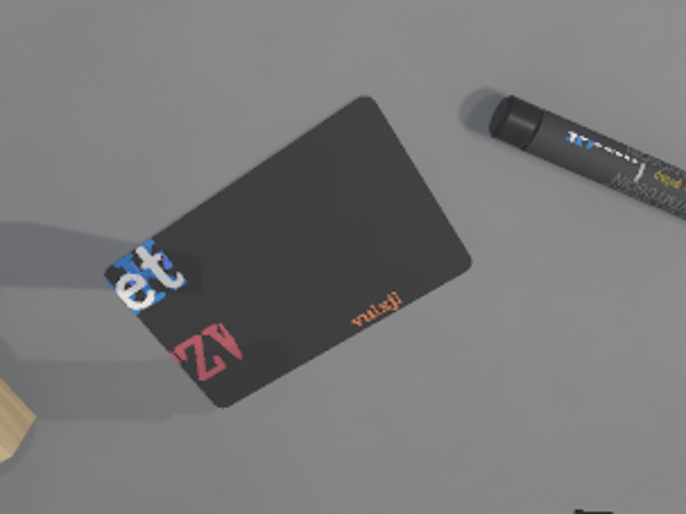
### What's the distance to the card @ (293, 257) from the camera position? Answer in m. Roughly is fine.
0.20 m

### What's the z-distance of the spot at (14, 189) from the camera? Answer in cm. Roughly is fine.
19 cm

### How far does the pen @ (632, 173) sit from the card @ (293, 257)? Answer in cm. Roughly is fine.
9 cm

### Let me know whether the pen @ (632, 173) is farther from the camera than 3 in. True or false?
true

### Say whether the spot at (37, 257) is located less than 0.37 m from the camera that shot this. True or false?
true

